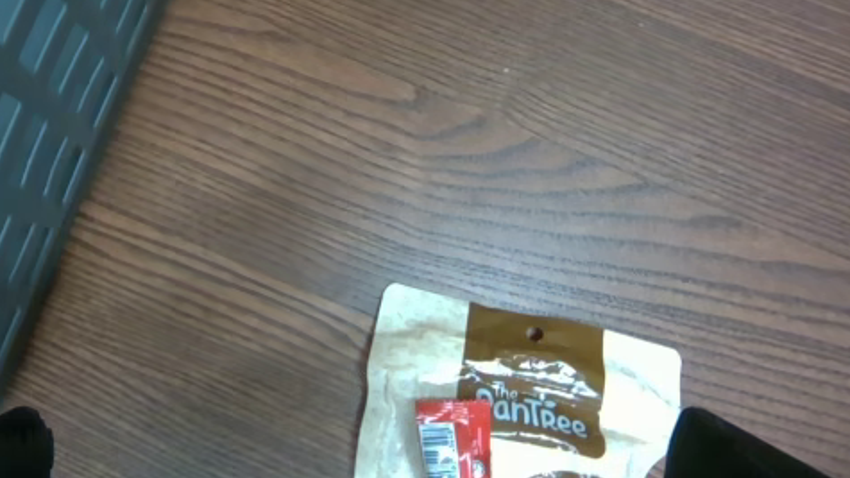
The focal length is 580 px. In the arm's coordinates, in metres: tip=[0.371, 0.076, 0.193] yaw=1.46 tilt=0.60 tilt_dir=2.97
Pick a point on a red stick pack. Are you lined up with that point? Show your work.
Red stick pack: pixel (451, 419)
Going straight down, the gripper lands at: (332, 361)
Offset right in the image ~ 0.054 m
Offset up in the image ~ -0.023 m
Image right, in the arm's axes = (cos(yaw), sin(yaw)) = (cos(1.46), sin(1.46)) = (0.111, 0.994)
Image up, in the arm's axes = (-sin(yaw), cos(yaw)) = (-0.994, 0.111)
Move = offset right * image right + offset up * image up = 0.054 * (0.111, 0.994) + (-0.023) * (-0.994, 0.111) = (0.029, 0.051) m
Target = tip + move = (0.371, 0.076) + (0.029, 0.051) = (0.400, 0.127) m
Distance to move = sqrt(0.029**2 + 0.051**2) = 0.059 m
Lined up (within 0.02 m)? 0.059 >= 0.02, so no
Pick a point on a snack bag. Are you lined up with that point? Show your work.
Snack bag: pixel (580, 385)
Going straight down, the gripper lands at: (332, 361)
Offset right in the image ~ 0.119 m
Offset up in the image ~ -0.010 m
Image right, in the arm's axes = (cos(yaw), sin(yaw)) = (cos(1.46), sin(1.46)) = (0.111, 0.994)
Image up, in the arm's axes = (-sin(yaw), cos(yaw)) = (-0.994, 0.111)
Move = offset right * image right + offset up * image up = 0.119 * (0.111, 0.994) + (-0.010) * (-0.994, 0.111) = (0.023, 0.117) m
Target = tip + move = (0.371, 0.076) + (0.023, 0.117) = (0.394, 0.193) m
Distance to move = sqrt(0.023**2 + 0.117**2) = 0.119 m
Lined up (within 0.02 m)? 0.119 >= 0.02, so no
